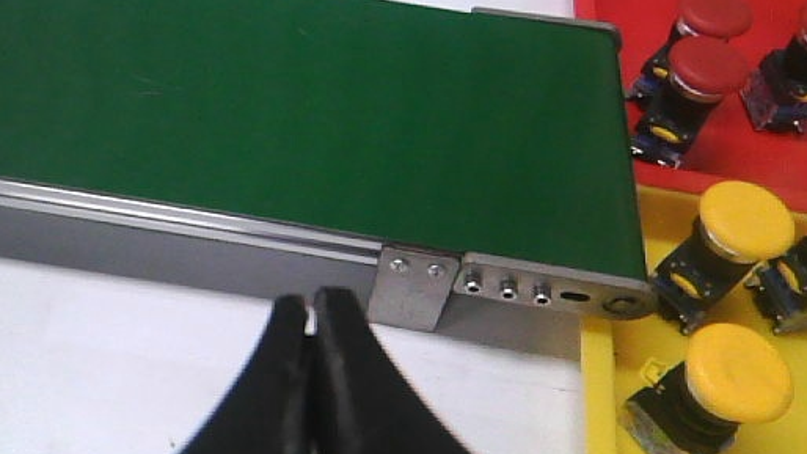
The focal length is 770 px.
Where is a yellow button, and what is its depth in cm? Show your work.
Pixel: (738, 376)
Edges: (686, 373), (788, 373)
Size in pixels = 788 - 686 = 102 px
Actual size ≈ 3.6 cm
Depth = focal length * actual size / size in pixels = 770 * 3.6 / 102 = 27.2 cm
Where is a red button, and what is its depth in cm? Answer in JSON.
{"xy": [713, 11], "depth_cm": 40.7}
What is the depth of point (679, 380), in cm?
30.7
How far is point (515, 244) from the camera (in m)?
0.321
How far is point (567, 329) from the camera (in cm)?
37.3
